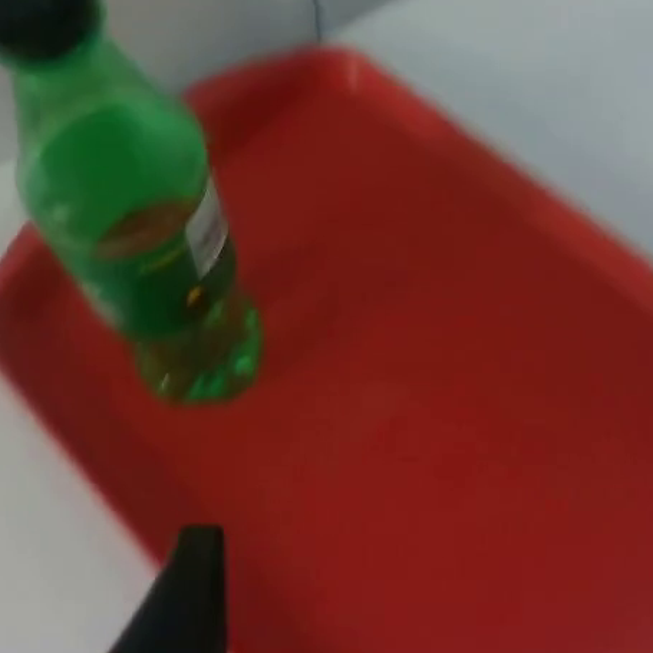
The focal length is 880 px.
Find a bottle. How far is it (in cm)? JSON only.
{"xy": [112, 170], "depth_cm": 25.5}
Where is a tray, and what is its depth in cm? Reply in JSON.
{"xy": [432, 481], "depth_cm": 38.3}
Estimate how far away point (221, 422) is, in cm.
41.1
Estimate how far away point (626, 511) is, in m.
0.36
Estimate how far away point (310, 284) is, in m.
0.43
